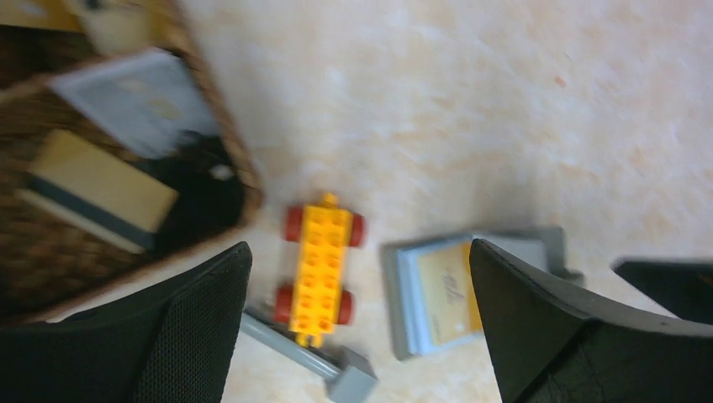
the red wheel located at (293, 217) distance along gripper axis (millimetres): 82
TCP approach distance the basket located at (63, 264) (millimetres): 48
